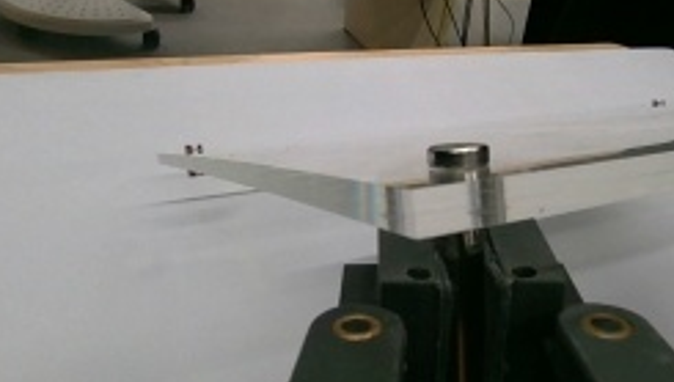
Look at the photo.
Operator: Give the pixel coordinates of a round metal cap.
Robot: (458, 158)
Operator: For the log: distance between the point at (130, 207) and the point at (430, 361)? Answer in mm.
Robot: 238 millimeters.
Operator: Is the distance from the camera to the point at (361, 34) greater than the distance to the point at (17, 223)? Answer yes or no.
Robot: Yes.
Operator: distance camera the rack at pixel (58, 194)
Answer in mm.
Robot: I can't see the rack here.
